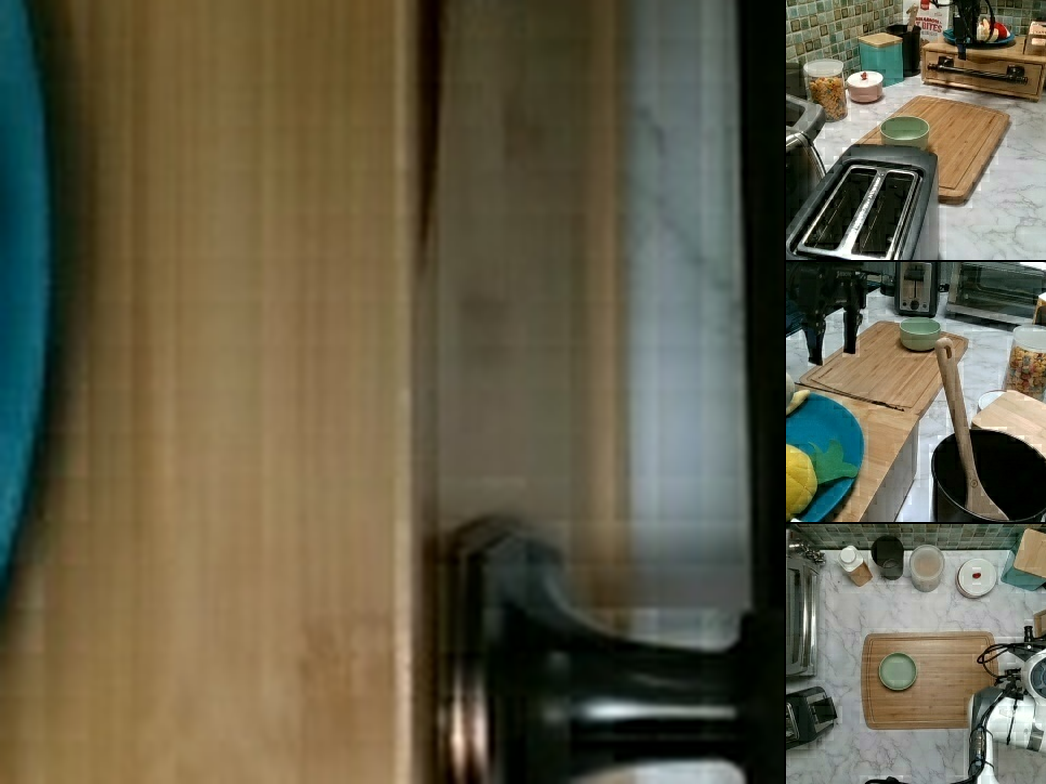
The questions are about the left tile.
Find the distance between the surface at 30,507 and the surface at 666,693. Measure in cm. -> about 9.0 cm
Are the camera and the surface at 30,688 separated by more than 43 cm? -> no
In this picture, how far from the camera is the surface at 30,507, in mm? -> about 228 mm
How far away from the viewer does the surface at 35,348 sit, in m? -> about 0.205 m
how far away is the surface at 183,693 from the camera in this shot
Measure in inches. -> about 8.6 in
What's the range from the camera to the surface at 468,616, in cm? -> about 23.2 cm
